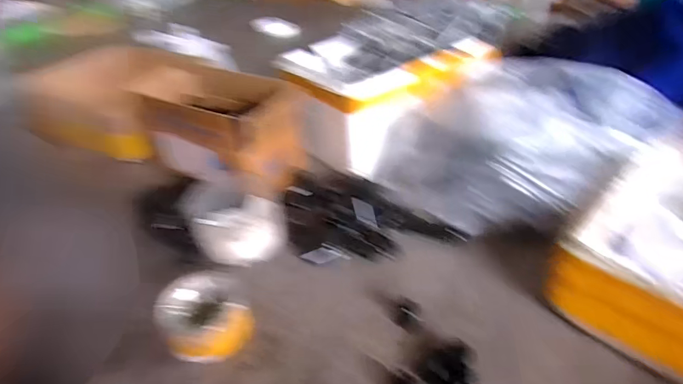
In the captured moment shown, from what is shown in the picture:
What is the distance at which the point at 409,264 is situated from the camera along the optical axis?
535 millimetres

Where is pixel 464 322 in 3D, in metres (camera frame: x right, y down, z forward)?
(0.140, 0.148, 0.473)

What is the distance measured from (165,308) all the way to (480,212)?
39.6cm

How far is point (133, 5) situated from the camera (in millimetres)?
1579

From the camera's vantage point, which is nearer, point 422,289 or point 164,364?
point 164,364

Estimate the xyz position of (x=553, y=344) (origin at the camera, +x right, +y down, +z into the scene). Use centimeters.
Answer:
(22.5, 16.1, 44.3)

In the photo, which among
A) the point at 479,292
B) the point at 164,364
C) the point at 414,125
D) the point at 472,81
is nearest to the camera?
the point at 164,364

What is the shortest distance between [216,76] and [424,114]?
39.8 cm

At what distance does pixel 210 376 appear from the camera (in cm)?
43.3

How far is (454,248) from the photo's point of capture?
0.550 m

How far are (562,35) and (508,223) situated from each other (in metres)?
0.553

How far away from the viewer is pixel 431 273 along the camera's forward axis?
524 millimetres

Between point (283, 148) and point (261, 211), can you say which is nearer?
point (261, 211)

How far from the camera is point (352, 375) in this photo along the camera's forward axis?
1.402 feet

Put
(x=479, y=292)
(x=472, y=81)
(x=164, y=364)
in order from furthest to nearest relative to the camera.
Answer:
(x=472, y=81)
(x=479, y=292)
(x=164, y=364)

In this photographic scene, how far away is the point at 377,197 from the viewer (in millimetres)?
618

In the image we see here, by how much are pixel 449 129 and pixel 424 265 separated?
0.591 feet

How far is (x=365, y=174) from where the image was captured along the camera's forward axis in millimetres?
665

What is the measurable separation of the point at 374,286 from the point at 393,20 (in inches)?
19.88

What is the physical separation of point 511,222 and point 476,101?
0.160m

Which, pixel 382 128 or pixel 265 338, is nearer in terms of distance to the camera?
pixel 265 338

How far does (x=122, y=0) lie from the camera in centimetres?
155.9

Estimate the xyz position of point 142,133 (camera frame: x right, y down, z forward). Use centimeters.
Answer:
(-35.8, -10.5, 73.1)
